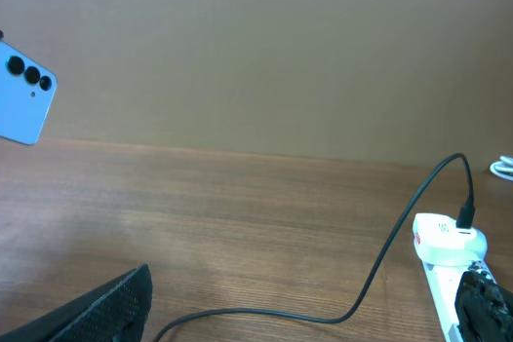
gap between jaw tips and the white adaptor at [450, 247]? Tell me briefly. The white adaptor at [450, 247] lies roughly 277mm from the fingertips.
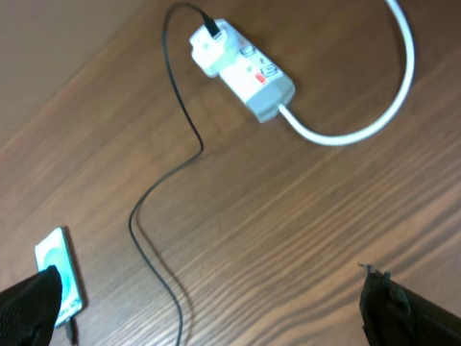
gap between jaw tips and the white adaptor at [229, 58]? Tell me briefly. The white adaptor at [229, 58] lies roughly 403mm from the fingertips.
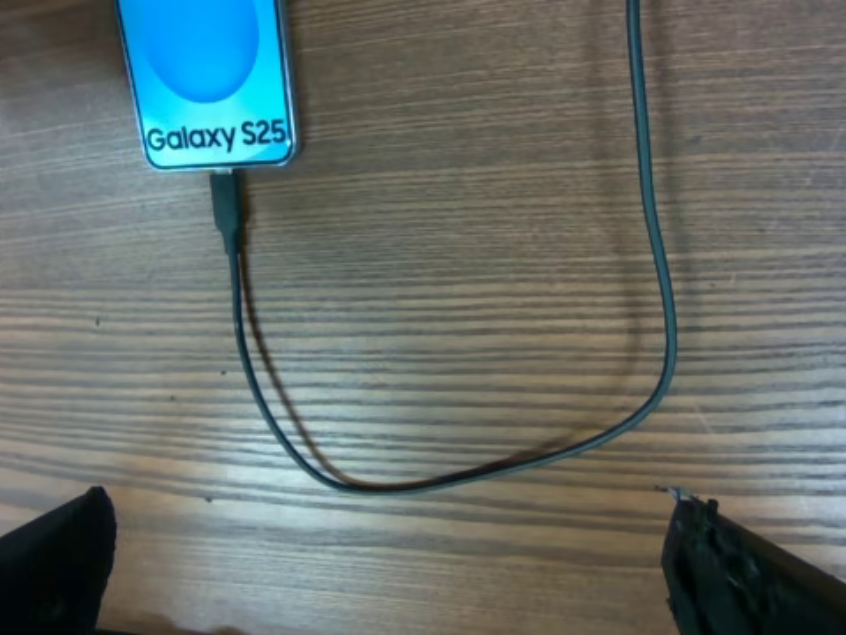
gap between jaw tips and the phone at [207, 44]? Tell me briefly. The phone at [207, 44] lies roughly 198mm from the fingertips.
